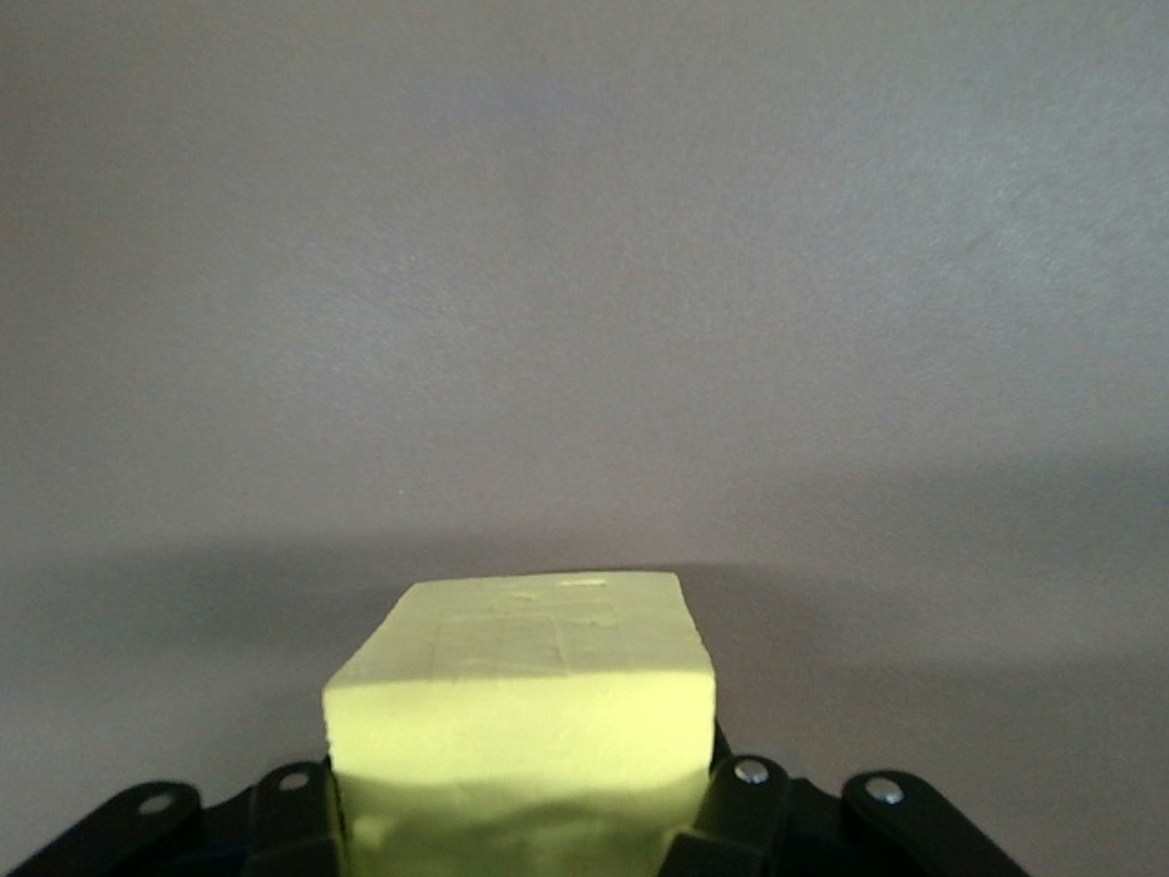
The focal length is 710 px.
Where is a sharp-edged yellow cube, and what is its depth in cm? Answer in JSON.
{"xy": [521, 722], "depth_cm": 10.8}
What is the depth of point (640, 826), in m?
0.11
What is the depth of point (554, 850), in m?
0.11
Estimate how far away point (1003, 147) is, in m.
0.18
